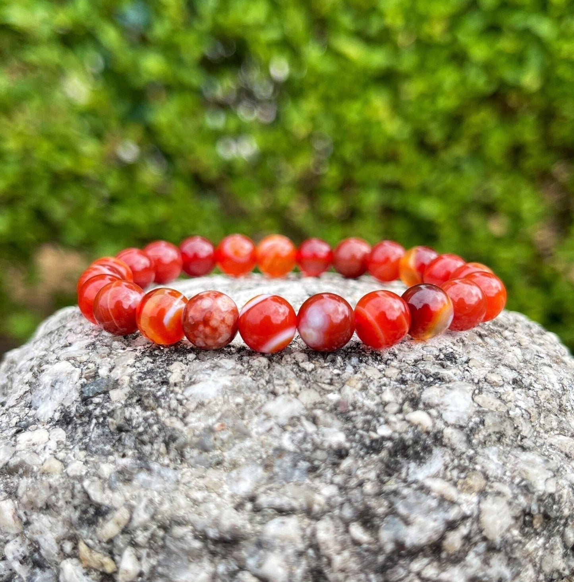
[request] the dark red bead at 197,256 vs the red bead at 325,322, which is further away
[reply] The dark red bead is farther.
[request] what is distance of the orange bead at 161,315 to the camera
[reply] Its depth is about 0.124 metres.
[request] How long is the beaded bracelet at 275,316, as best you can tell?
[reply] I make the beaded bracelet at 275,316 about 0.065 metres.
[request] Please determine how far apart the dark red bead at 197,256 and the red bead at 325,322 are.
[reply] The distance is about 0.048 metres.
